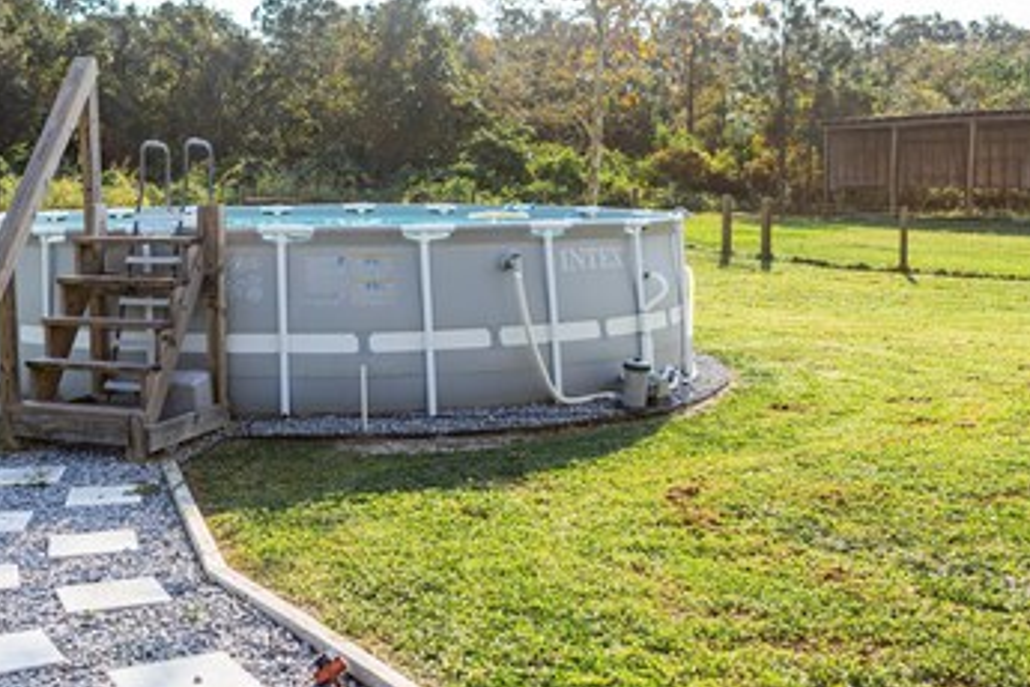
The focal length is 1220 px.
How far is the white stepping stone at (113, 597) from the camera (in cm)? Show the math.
Opposite edges: (58, 600), (164, 587)
Actual size ≈ 31.7 cm
Apparent size = √((164 − 58)² + (600 − 587)²) = 107 px
Distance = focal length × actual size / apparent size = 1220 × 31.7 / 107 = 361.4 cm
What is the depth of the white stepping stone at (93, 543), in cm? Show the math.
Opposite edges: (47, 549), (139, 540)
Actual size ≈ 31.6 cm
Apparent size = √((139 − 47)² + (549 − 540)²) = 92 px
Distance = focal length × actual size / apparent size = 1220 × 31.6 / 92 = 419.0 cm
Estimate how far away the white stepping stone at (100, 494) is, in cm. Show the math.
Opposite edges: (65, 497), (143, 495)
Actual size ≈ 30.6 cm
Apparent size = √((143 − 65)² + (497 − 495)²) = 78 px
Distance = focal length × actual size / apparent size = 1220 × 30.6 / 78 = 478.6 cm
